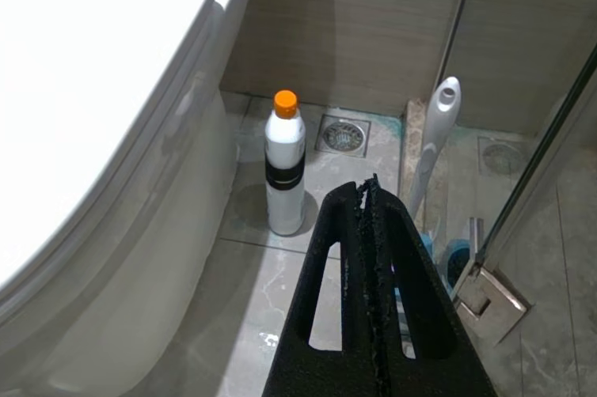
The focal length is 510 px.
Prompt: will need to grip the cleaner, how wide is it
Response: Approx. 59 millimetres

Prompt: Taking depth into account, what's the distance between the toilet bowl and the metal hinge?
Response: Approx. 431 millimetres

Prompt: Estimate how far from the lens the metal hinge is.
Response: Approx. 503 millimetres

